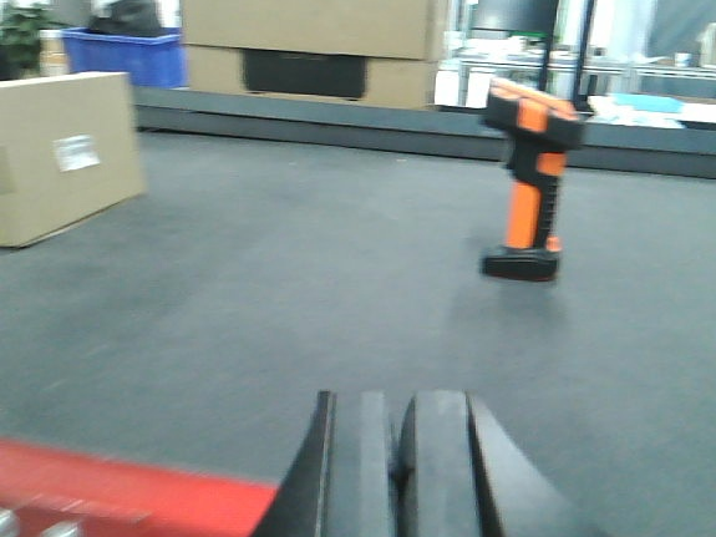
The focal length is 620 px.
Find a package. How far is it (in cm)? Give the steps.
Position in the image: (350, 80)
Opposite edges: (189, 67), (434, 86)
Apparent size = √((434 − 189)² + (86 − 67)²) = 246 px
Physical size ≈ 47.5 cm
Distance from the camera = focal length × physical size ÷ apparent size = 620 × 47.5 ÷ 246 = 119.7 cm
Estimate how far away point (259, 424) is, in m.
0.37
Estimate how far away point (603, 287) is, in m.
0.59
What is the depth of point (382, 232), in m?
0.71
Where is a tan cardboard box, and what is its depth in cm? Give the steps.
Position in the image: (70, 165)
Opposite edges: (57, 77), (73, 222)
Apparent size = √((73 − 57)² + (222 − 77)²) = 146 px
Physical size ≈ 15.2 cm
Distance from the camera = focal length × physical size ÷ apparent size = 620 × 15.2 ÷ 146 = 64.5 cm
